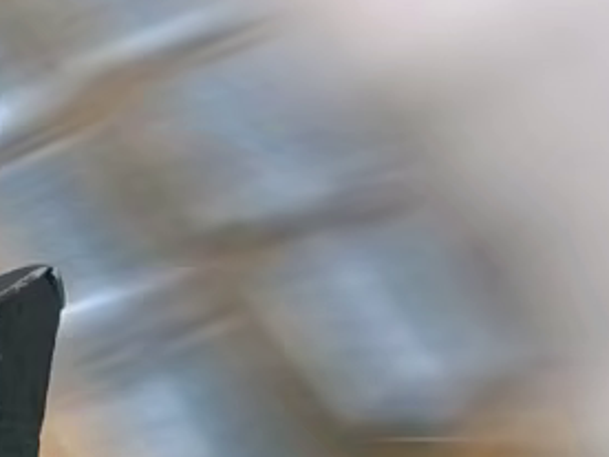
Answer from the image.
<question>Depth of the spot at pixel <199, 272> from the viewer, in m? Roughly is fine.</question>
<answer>It's 0.18 metres away.</answer>
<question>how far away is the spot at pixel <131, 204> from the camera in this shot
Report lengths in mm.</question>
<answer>The spot at pixel <131, 204> sits about 178 millimetres away.</answer>
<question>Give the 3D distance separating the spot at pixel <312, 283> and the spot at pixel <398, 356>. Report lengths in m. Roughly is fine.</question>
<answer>They're about 0.02 metres apart.</answer>
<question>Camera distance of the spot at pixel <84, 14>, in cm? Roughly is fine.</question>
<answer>It's about 20 centimetres away.</answer>
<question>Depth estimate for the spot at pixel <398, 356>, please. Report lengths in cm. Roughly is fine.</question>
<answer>That's 17 centimetres.</answer>
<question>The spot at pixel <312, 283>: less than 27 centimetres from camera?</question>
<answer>Yes</answer>
